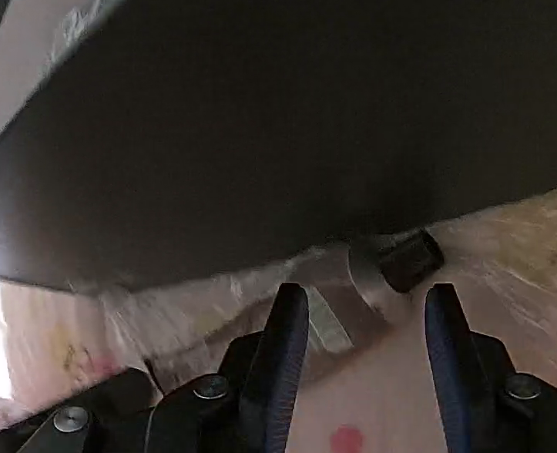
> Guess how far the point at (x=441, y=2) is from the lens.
6.2 centimetres.
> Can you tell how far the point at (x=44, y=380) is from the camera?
29.6 centimetres.
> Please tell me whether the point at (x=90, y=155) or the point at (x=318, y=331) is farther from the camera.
The point at (x=318, y=331).
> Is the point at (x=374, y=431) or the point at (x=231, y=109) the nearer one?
The point at (x=231, y=109).
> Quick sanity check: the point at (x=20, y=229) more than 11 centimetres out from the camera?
Yes.
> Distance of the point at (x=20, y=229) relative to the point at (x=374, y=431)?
14.3 centimetres.
